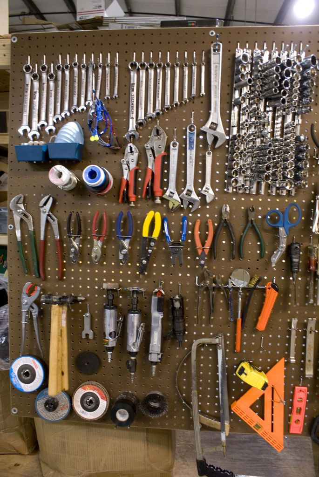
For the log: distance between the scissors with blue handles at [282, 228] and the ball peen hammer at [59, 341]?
about 75.0 centimetres

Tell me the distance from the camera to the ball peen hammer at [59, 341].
about 109.2 centimetres

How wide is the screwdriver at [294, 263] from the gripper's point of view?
about 2.8 centimetres

